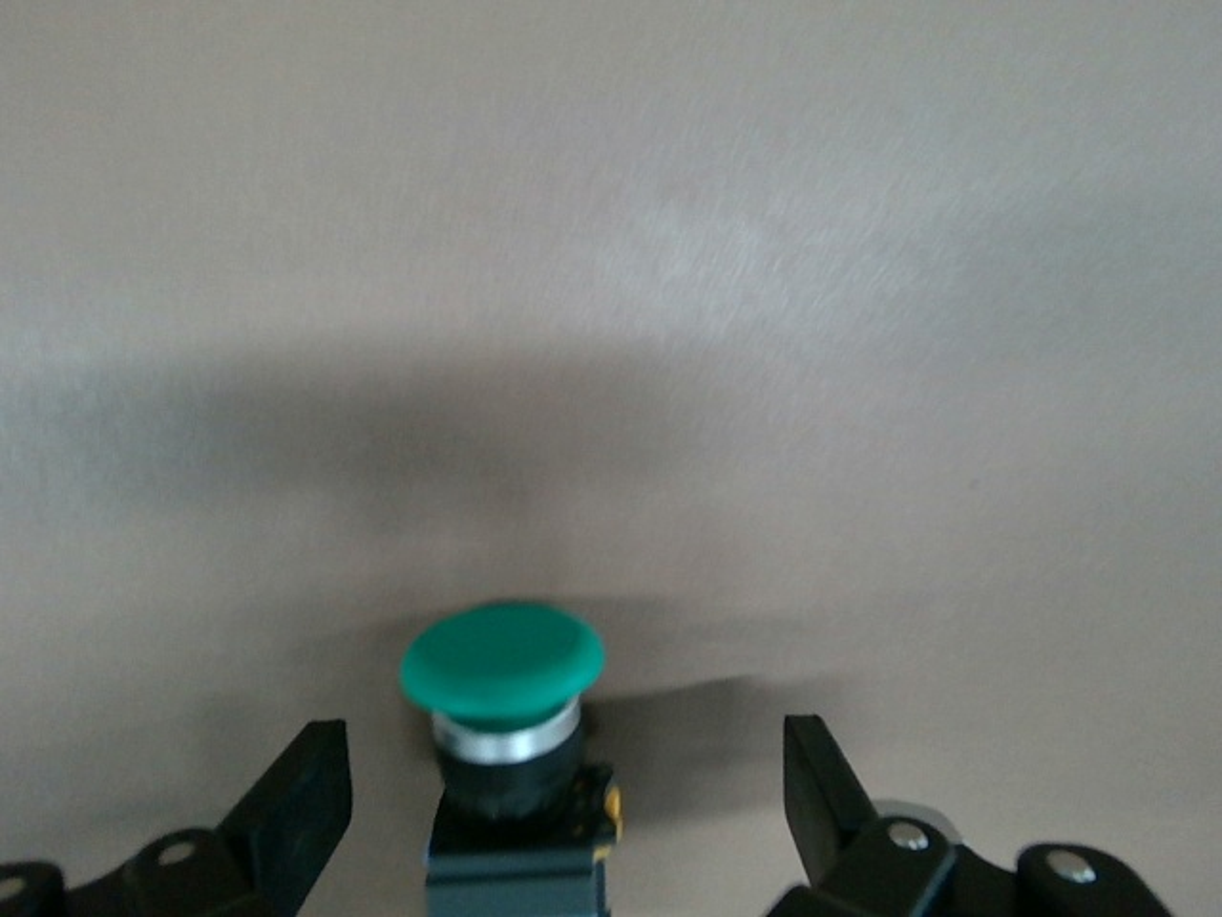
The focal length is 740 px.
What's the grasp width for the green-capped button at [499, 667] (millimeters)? It measures about 38 mm.
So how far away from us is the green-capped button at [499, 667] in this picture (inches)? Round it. I'd estimate 5 in.
